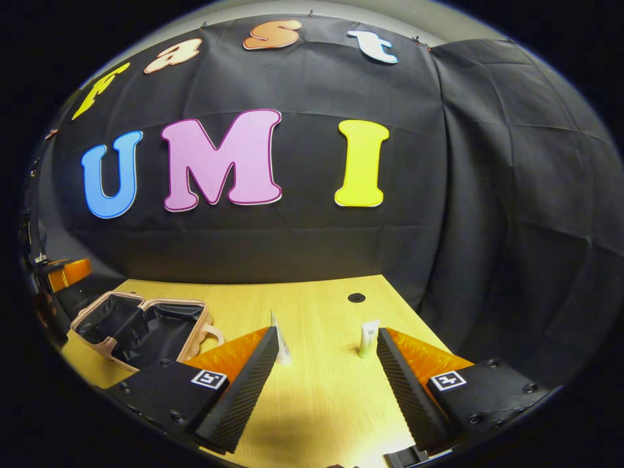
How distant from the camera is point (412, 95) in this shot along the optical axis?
0.520 meters

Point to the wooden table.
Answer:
(324, 403)

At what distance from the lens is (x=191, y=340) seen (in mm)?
335

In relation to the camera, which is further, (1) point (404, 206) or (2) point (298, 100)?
(1) point (404, 206)

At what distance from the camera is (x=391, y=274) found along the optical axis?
75.9 cm

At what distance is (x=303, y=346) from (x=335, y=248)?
365mm

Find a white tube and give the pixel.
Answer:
(283,351)

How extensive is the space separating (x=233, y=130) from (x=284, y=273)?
1.725 ft

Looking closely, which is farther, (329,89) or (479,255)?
(479,255)

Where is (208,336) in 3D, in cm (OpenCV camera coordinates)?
(-26.6, 28.7, 41.8)

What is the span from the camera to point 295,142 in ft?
1.716

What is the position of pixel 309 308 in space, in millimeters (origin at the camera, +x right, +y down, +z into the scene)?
(-10, 242, 563)

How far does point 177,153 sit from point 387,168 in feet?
2.079

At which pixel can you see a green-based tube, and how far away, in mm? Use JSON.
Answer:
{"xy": [368, 338], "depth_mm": 337}

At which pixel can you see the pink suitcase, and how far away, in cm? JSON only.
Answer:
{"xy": [197, 328], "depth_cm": 37.7}

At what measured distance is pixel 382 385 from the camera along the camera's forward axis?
0.270 metres

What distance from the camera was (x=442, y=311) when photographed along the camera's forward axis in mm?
698

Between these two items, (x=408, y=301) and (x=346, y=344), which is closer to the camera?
(x=346, y=344)

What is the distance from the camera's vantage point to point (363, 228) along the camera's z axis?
659 millimetres

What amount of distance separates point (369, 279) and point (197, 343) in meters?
0.598

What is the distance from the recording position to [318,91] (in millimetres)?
479
